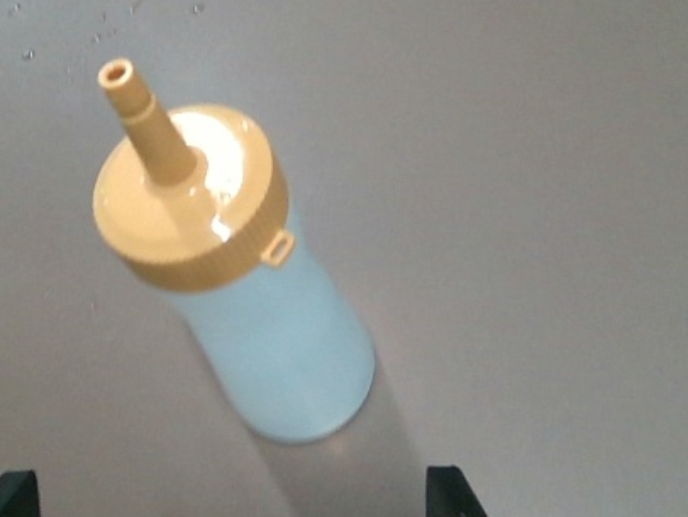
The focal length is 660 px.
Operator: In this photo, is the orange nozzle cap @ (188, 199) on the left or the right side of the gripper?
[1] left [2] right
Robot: 1
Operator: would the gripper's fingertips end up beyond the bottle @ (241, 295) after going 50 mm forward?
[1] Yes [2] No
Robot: 1
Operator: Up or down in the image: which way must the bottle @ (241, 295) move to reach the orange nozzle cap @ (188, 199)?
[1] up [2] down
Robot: 1
